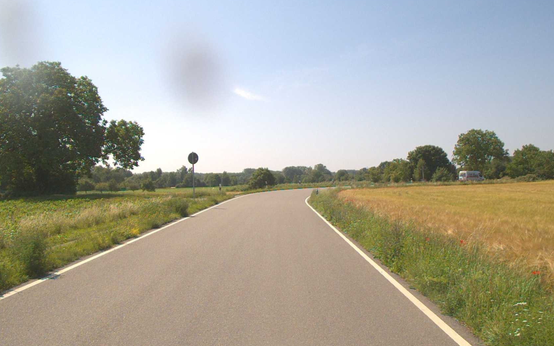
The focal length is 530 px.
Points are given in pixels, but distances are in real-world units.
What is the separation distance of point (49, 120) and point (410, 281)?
55.8 m

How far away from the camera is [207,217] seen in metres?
21.3

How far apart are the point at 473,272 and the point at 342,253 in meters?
4.45

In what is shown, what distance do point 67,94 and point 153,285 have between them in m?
57.8

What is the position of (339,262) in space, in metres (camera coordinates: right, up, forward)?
(1.19, -1.62, 10.15)

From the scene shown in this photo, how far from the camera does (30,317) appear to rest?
6.01 meters

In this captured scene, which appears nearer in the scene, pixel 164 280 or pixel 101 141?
pixel 164 280

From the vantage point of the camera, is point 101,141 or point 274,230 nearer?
point 274,230

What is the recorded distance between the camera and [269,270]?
9055 millimetres

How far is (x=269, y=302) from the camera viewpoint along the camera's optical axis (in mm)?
6785

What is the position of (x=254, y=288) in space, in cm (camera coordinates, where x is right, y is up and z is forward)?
(-32, -158, 763)

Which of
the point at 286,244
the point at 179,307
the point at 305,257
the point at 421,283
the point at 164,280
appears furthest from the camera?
the point at 286,244

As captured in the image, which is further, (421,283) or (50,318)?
(421,283)

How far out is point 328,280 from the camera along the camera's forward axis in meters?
8.16

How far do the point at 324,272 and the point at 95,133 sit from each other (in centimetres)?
5634

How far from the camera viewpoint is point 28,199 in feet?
174

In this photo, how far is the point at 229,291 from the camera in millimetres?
7416

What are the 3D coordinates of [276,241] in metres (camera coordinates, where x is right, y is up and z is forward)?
(-0.01, -1.66, 13.54)

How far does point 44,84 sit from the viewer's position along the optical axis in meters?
59.8

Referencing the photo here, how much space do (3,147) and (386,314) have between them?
201 ft

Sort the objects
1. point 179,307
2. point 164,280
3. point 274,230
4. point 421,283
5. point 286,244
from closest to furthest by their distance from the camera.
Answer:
point 179,307 < point 421,283 < point 164,280 < point 286,244 < point 274,230

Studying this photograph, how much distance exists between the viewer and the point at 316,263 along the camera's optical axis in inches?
392

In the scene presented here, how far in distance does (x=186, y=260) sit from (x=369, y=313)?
494 cm
